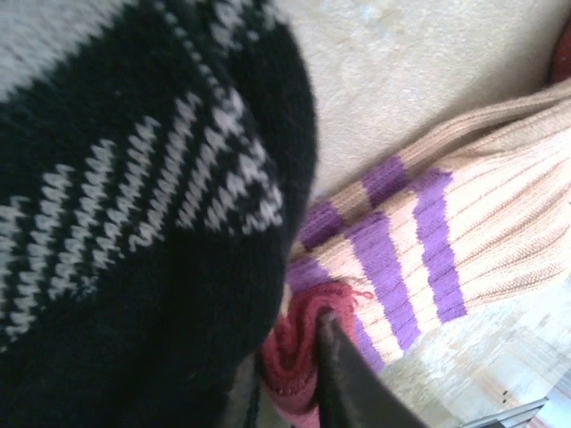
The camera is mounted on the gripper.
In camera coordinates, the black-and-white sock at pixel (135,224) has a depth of 6.5cm.
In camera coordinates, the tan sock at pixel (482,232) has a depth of 11.8cm.
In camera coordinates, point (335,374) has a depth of 6.0cm.
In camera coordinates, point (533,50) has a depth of 10.4cm.
